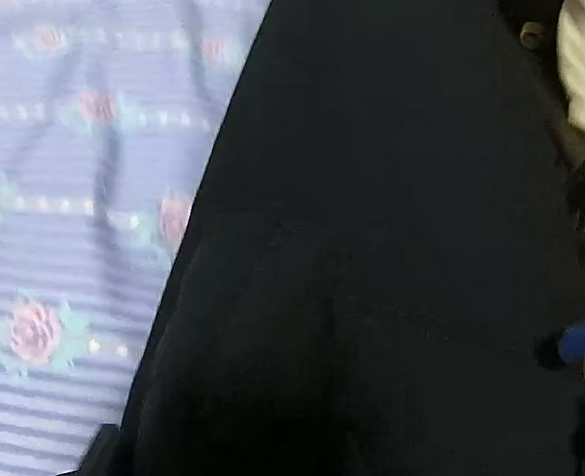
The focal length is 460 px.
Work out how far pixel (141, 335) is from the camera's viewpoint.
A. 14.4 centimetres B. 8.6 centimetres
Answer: A
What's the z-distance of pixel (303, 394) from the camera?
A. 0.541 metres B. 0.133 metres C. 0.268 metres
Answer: B
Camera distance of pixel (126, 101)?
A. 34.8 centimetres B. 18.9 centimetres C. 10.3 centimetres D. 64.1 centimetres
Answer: B
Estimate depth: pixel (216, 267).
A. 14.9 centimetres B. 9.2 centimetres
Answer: A
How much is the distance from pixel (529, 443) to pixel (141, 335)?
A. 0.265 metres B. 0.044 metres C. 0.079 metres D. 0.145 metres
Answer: D
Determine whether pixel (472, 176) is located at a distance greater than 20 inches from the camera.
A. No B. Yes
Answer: A
